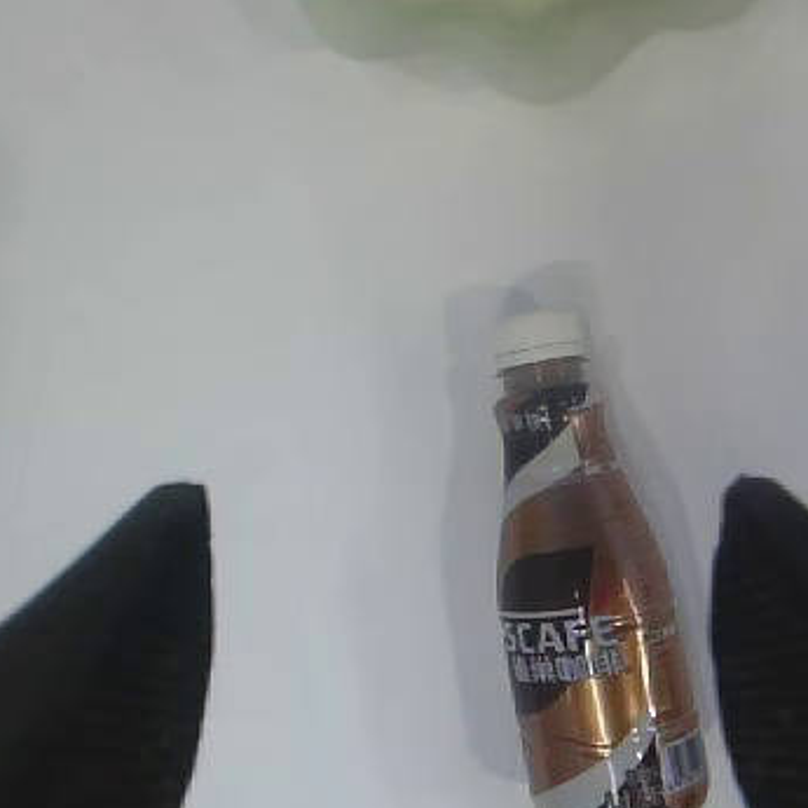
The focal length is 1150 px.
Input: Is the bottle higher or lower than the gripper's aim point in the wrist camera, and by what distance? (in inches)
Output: Jog 6.6 inches down.
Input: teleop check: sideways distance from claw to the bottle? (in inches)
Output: About 1.7 inches right.
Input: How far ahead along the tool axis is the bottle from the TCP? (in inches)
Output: The bottle is 7.5 inches ahead.
